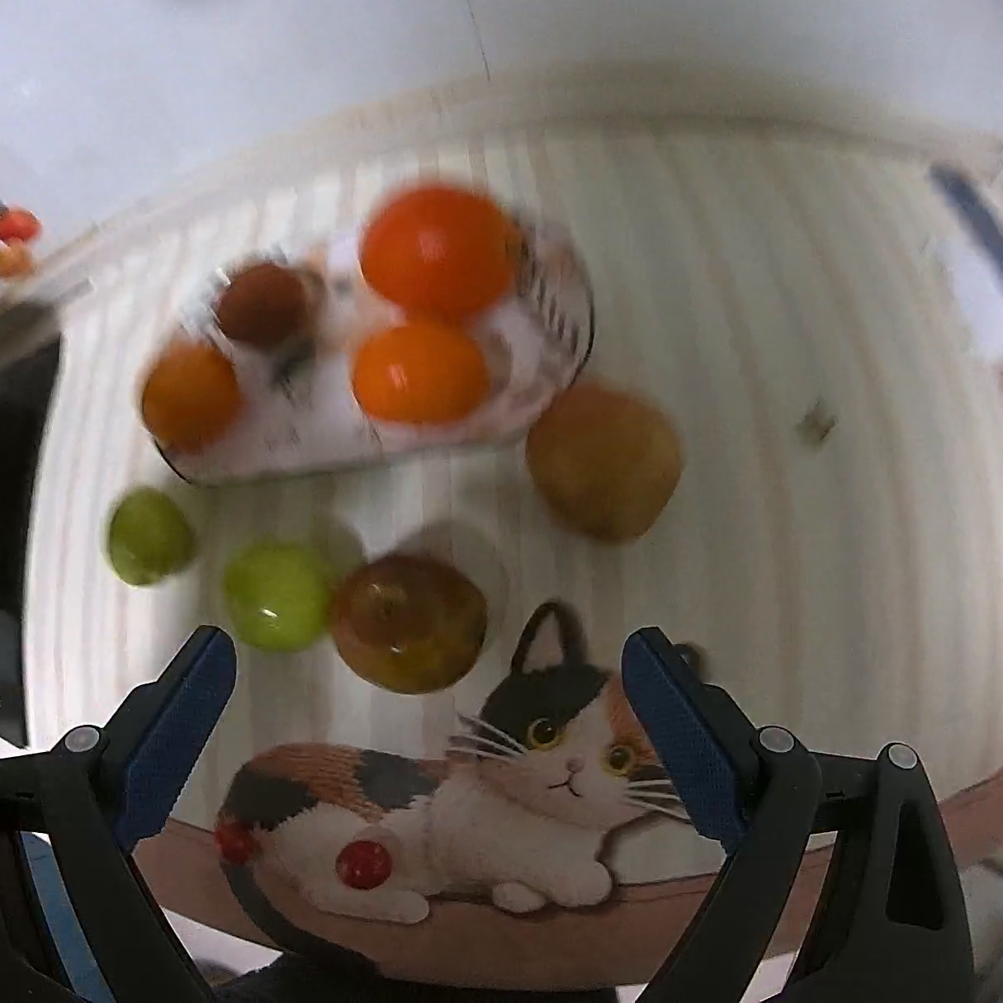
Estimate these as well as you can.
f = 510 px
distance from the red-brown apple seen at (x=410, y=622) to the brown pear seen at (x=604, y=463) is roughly 9.5 cm
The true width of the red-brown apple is 6.5 cm.
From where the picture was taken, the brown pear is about 18.1 cm away.
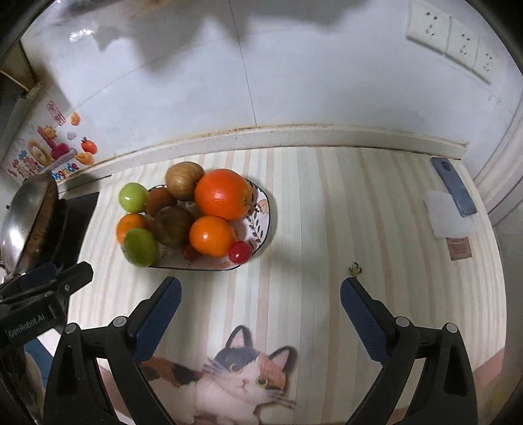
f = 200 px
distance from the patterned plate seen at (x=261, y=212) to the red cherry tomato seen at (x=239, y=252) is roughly 7.4 cm
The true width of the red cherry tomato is 3.0 cm.
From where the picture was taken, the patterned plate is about 29.1 cm away.
